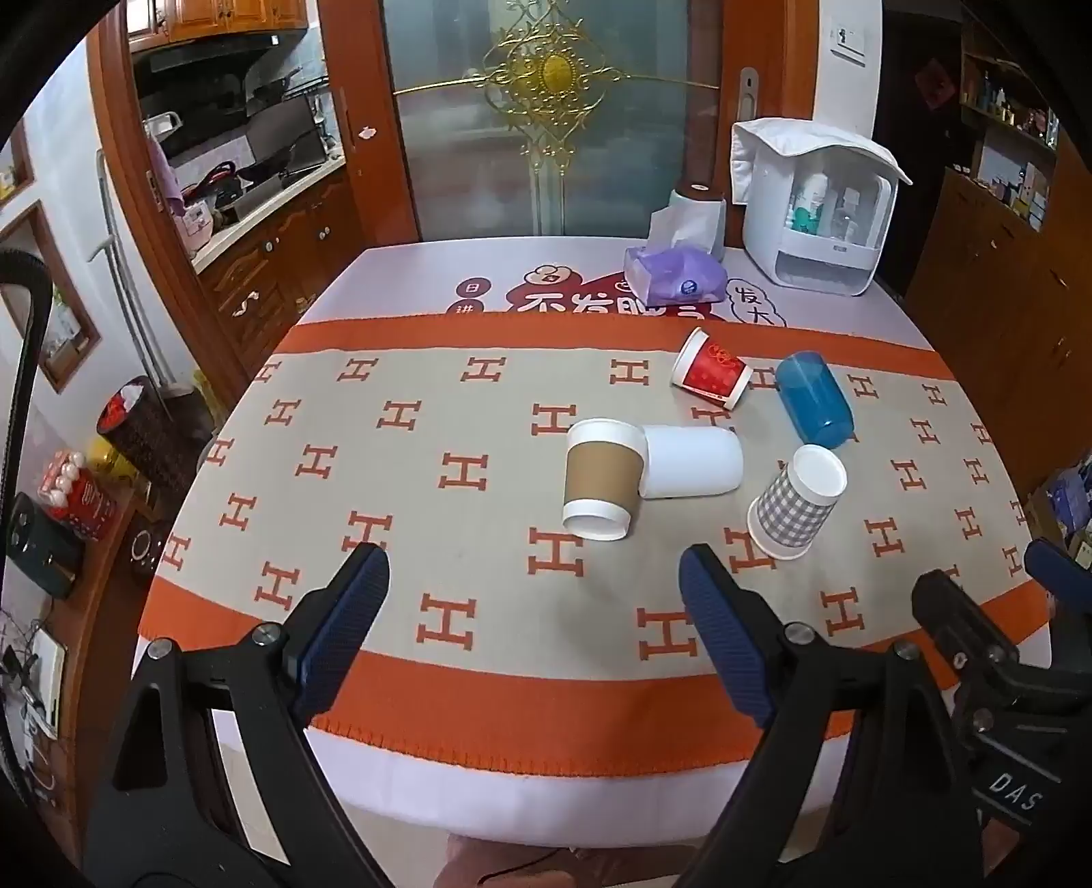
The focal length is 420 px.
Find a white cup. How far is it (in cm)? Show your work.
Pixel: (691, 460)
Opposite edges: (691, 427), (691, 496)
Span in pixels = 496 - 427 = 69 px
Actual span ≈ 6.1 cm
Depth = focal length · actual span / span in pixels = 420 · 6.1 / 69 = 37.1 cm
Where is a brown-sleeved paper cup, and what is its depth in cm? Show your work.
Pixel: (608, 451)
Opposite edges: (601, 540), (609, 418)
Span in pixels = √((609 - 601)² + (540 - 418)²) = 122 px
Actual span ≈ 10.6 cm
Depth = focal length · actual span / span in pixels = 420 · 10.6 / 122 = 36.5 cm
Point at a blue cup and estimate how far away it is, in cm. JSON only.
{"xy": [817, 408], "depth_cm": 38.2}
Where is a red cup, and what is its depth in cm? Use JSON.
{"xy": [707, 371], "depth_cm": 41.9}
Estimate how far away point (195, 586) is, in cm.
31.9
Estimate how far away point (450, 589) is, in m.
0.330
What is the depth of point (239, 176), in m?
1.360
